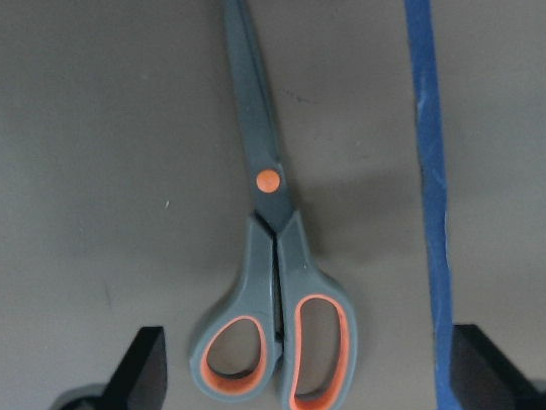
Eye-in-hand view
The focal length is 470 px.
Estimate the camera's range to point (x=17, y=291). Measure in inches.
8.6 in
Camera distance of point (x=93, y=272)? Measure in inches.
8.5 in
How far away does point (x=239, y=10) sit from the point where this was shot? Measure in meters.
0.186 m
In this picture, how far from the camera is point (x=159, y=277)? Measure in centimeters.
21.7 cm
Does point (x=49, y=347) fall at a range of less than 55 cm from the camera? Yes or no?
yes
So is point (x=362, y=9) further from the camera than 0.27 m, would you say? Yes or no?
no
